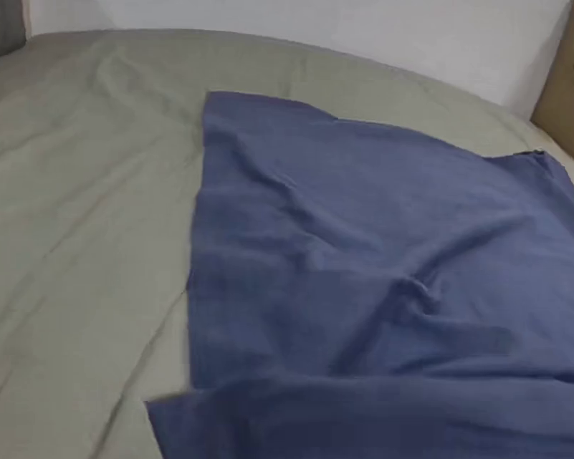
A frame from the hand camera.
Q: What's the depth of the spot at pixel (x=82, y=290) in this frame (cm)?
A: 20.2 centimetres
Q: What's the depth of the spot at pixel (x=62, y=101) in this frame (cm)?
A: 44.7 centimetres
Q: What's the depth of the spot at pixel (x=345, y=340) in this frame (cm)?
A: 20.7 centimetres
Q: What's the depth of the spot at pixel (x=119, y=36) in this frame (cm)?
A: 87.5 centimetres
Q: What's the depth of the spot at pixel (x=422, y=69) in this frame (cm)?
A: 115.0 centimetres
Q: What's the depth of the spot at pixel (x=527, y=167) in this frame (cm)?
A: 55.6 centimetres
